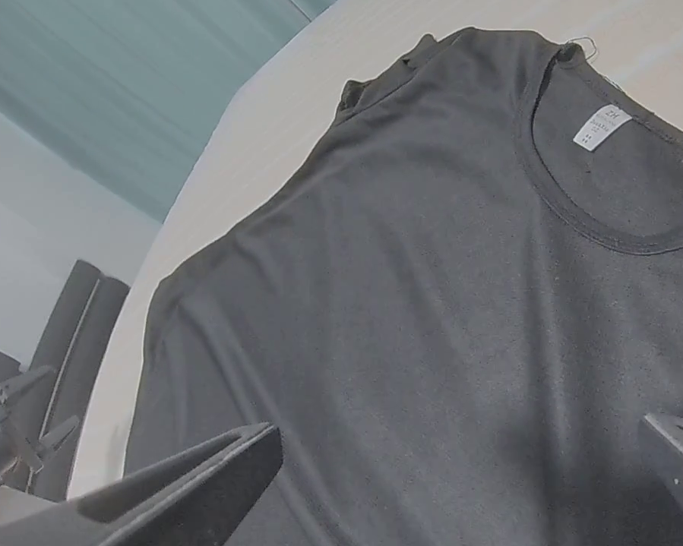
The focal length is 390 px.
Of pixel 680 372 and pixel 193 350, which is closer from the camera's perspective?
pixel 680 372

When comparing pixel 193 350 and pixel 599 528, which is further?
pixel 193 350

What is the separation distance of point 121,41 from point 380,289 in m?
2.018

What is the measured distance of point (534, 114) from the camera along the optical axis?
8.44 inches

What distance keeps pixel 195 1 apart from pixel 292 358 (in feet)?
5.702

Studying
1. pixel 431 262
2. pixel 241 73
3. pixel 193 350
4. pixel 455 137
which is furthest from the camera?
pixel 241 73

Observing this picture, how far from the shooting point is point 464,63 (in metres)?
0.293

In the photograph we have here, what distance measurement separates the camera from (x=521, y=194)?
19.6 centimetres

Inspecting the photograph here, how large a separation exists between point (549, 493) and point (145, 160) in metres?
2.485

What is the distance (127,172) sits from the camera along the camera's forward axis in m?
2.255

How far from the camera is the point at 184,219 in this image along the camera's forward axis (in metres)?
0.851

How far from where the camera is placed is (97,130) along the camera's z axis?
2.004m

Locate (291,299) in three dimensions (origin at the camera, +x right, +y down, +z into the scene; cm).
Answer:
(-4.0, 2.1, 31.9)

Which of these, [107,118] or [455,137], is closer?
[455,137]

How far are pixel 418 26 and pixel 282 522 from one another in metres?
0.531

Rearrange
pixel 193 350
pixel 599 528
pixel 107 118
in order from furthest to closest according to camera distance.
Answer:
1. pixel 107 118
2. pixel 193 350
3. pixel 599 528

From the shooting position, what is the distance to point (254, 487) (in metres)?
0.089

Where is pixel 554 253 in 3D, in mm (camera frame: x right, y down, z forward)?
(98, -8, 166)

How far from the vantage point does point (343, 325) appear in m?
0.257

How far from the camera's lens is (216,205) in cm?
67.7

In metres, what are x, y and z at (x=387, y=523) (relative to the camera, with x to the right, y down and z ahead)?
(0.016, 0.116, 0.168)

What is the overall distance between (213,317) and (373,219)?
22.3 centimetres

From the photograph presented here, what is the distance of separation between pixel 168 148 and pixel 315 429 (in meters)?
2.225
